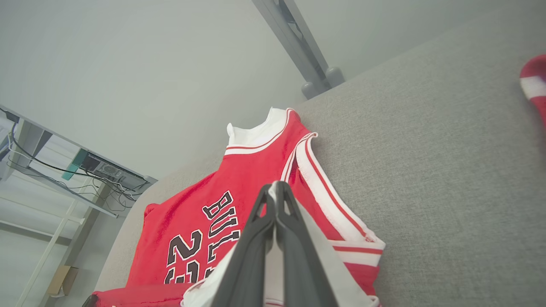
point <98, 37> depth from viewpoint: 52.4cm.
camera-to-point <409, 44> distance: 47.4cm.
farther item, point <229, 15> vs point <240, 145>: Point <229, 15>.
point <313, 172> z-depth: 21.7cm.
